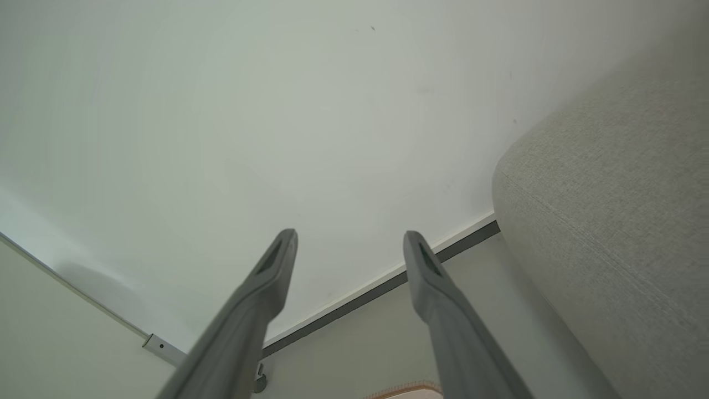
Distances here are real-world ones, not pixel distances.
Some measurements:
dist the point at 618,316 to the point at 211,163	758 mm
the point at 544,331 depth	503 mm
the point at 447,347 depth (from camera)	70 mm
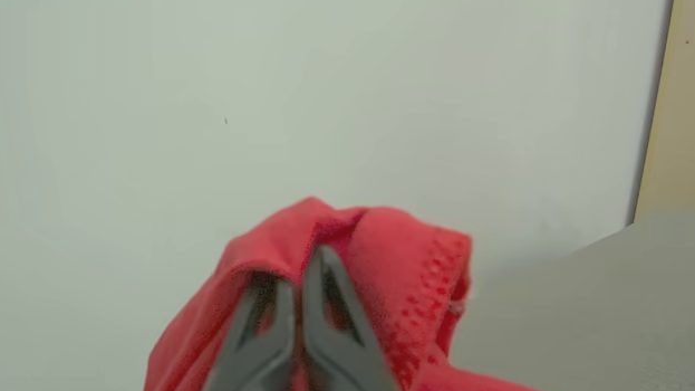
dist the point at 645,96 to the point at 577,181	377 mm
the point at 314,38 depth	757 mm
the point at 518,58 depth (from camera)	1095 mm
